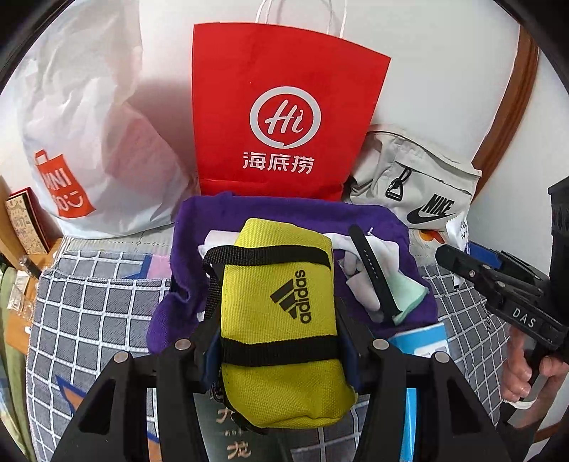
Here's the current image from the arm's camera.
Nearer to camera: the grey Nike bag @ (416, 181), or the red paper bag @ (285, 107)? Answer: the red paper bag
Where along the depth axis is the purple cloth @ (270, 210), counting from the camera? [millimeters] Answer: approximately 316 millimeters
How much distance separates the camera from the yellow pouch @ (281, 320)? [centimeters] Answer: approximately 9.3 centimeters
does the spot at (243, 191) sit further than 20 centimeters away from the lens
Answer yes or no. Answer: yes
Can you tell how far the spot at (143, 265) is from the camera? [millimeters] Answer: approximately 250 millimeters
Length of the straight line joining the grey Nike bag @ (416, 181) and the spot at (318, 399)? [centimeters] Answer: approximately 36.7 centimeters
